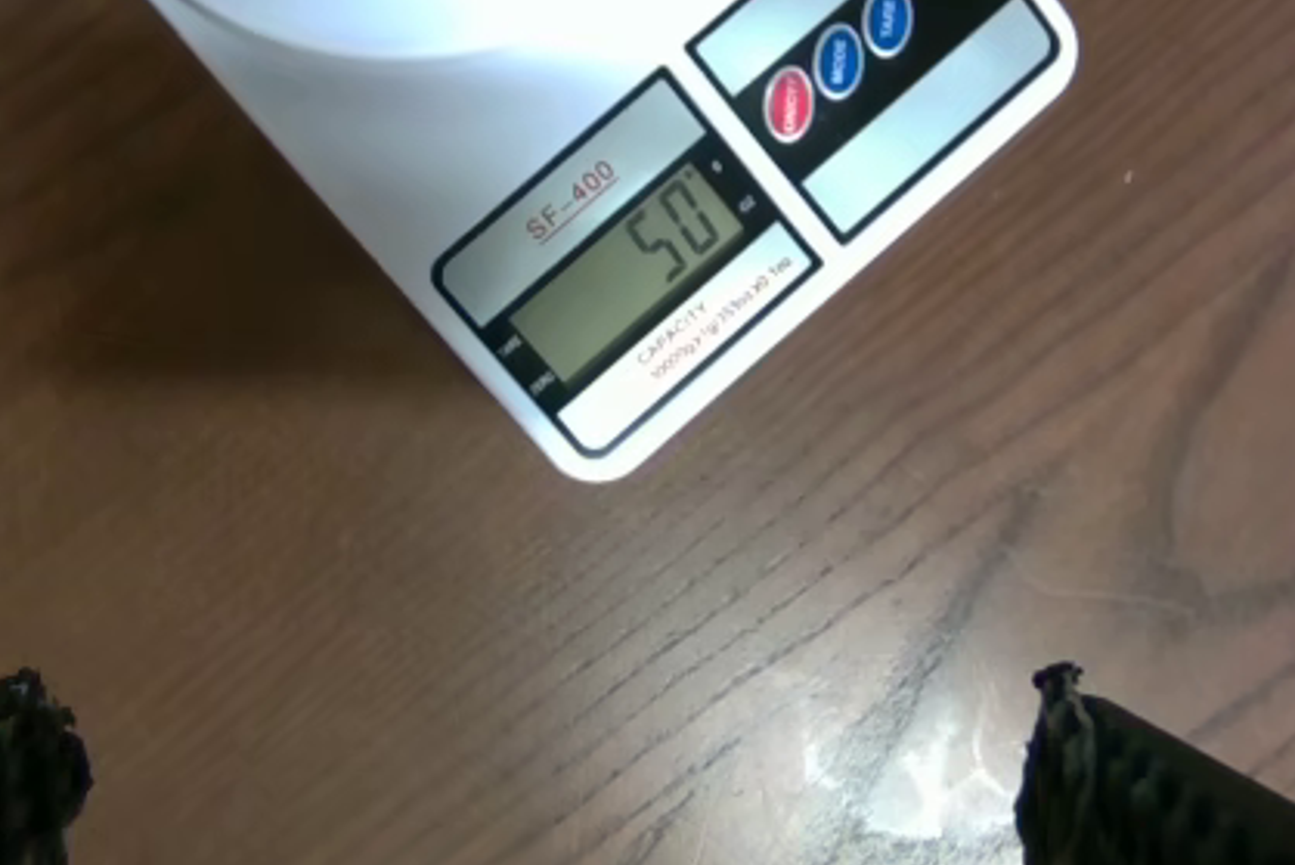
Hey, in this wrist-cam shot, is the display down or up from the scale at [630, 66]?
=> down
Estimate the width of the display: is it above 3 centimetres?
=> No
